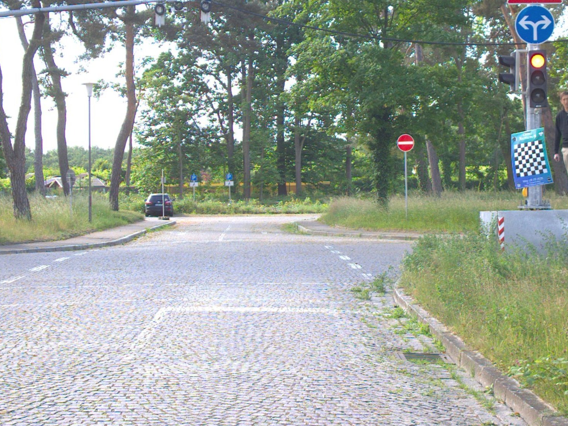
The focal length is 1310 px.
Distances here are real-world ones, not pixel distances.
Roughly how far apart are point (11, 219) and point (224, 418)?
35572 mm

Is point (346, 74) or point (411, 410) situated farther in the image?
point (346, 74)

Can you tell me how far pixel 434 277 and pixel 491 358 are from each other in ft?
19.1

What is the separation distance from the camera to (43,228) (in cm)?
4175

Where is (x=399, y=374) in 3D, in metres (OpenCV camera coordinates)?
(1.00, 1.38, 11.31)

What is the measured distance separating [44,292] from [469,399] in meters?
10.9

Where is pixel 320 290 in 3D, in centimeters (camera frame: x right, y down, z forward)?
(54, 116, 1966)

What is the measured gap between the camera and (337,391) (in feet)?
33.3

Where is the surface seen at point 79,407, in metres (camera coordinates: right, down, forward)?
(-1.43, 1.34, 9.11)

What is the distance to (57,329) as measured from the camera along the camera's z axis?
1447 cm

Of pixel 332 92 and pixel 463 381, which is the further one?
pixel 332 92

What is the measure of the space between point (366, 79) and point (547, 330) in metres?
36.2

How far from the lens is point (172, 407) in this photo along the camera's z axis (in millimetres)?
9241

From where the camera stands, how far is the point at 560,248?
699 inches

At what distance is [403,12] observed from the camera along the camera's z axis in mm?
49696

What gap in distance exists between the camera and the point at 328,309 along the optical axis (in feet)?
55.3

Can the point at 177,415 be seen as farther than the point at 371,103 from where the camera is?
No

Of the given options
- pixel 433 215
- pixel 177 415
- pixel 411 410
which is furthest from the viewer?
pixel 433 215

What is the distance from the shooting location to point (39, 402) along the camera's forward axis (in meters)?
9.28

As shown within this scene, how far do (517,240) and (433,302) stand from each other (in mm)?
3471

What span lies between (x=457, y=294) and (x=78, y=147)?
192 feet

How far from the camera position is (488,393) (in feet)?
34.4

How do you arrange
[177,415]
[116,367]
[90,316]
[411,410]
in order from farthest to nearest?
[90,316] > [116,367] > [411,410] > [177,415]
